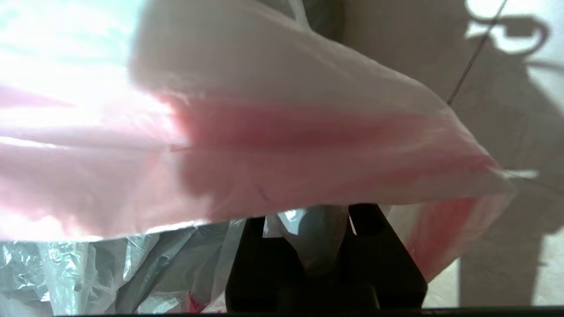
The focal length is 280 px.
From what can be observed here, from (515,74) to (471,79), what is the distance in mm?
34

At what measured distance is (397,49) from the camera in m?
0.289

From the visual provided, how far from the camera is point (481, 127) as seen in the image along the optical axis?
0.289 meters

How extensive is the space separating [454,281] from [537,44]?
12.12 inches

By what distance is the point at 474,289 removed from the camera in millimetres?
381

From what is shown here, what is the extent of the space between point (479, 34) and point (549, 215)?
0.204 m

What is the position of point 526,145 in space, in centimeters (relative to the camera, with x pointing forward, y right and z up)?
(27.9, 24.3, 1.4)

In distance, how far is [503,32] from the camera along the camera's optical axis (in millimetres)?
246

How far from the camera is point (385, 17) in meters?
0.280

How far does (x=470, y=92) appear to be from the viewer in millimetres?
279

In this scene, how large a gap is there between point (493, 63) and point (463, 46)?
0.102 feet

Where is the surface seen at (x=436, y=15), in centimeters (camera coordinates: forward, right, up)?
(26.0, 14.3, 13.3)

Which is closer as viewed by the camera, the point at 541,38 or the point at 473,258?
the point at 541,38

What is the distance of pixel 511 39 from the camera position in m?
0.246

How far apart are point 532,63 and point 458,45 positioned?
62 mm

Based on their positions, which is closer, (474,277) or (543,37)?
(543,37)

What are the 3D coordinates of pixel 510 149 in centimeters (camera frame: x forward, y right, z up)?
(28.6, 23.3, 1.0)

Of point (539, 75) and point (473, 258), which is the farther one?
point (473, 258)

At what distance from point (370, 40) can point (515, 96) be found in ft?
0.487

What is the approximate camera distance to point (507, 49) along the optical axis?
0.822 feet

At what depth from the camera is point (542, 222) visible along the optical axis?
29.9 cm
